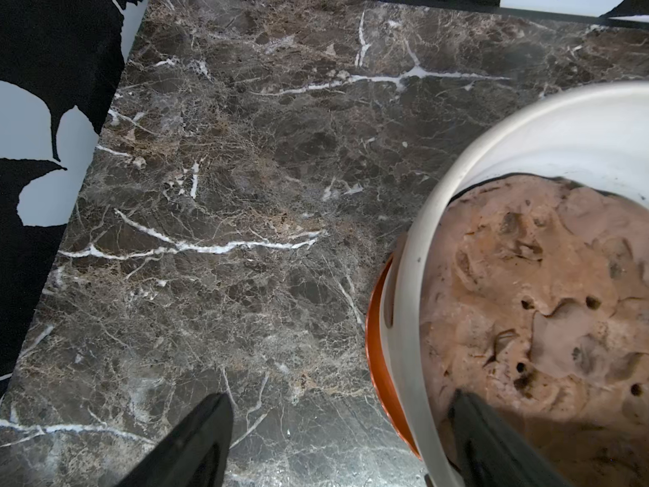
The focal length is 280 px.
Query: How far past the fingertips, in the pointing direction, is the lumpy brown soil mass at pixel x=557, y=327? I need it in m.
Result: 0.057 metres from the fingertips.
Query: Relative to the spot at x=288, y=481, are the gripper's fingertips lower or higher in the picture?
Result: The gripper's fingertips are higher in the picture.
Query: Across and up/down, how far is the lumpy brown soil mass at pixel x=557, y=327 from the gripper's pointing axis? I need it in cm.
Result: Shift 11.9 centimetres right and 2.0 centimetres down.
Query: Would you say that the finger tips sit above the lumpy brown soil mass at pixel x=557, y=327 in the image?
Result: No.
